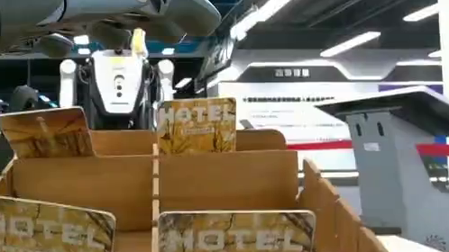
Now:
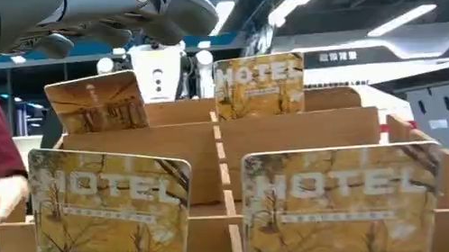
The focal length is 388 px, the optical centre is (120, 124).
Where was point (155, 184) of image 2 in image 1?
[84, 231]
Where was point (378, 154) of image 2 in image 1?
[267, 218]
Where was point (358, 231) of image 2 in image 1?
out of view
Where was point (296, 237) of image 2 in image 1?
out of view
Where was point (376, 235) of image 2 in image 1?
out of view
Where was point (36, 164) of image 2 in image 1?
out of view
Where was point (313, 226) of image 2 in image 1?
out of view
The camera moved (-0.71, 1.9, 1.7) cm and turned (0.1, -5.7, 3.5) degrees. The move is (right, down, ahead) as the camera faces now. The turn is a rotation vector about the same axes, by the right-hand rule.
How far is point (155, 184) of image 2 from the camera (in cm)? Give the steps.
In image 1: (84, 231)
Lens distortion: small
Corrected for the turn = (84, 231) rotated by (-0.1, 5.7, -3.5) degrees = (129, 232)
Disparity in y = 232 - 184 = 48 px
Pixels from centre = 232 - 124 = 108 px
Depth = (focal length * move down - pixels from centre * move ahead) / disparity = (388 * 1.9 - 108 * 1.7) / 48 = (737.2 - 183.6) / 48 = 553.6 / 48 = 11.5 cm
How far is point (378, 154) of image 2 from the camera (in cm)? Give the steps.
In image 1: (267, 218)
Lens distortion: small
Corrected for the turn = (267, 218) rotated by (-0.1, 5.7, -3.5) degrees = (319, 212)
Disparity in x = 319 - 378 = -59 px
Pixels from centre = 319 - 120 = 199 px
Depth = (focal length * move right - pixels from centre * move ahead) / disparity = (388 * (-0.71) - 199 * 1.7) / (-59) = (-275.48 - 338.3) / (-59) = -613.78 / (-59) = 10.4 cm
